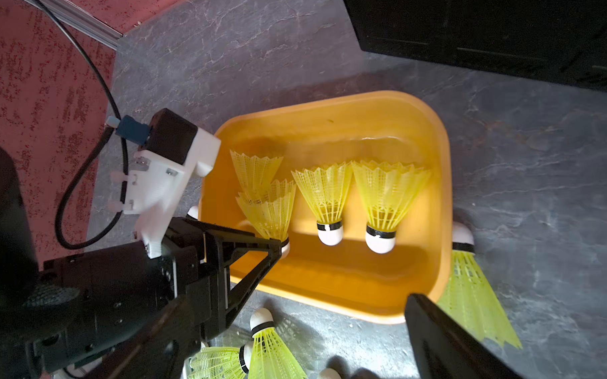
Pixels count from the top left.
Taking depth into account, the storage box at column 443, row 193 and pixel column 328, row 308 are 12 centimetres apart.
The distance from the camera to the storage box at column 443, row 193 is 15 centimetres.
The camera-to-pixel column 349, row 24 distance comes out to 27 centimetres.
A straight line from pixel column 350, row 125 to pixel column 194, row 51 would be 36 centimetres long.
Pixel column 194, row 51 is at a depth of 41 centimetres.
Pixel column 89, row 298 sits 12 centimetres from the camera.
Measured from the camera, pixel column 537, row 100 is 19 centimetres away.
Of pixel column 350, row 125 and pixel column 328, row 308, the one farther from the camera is pixel column 350, row 125.
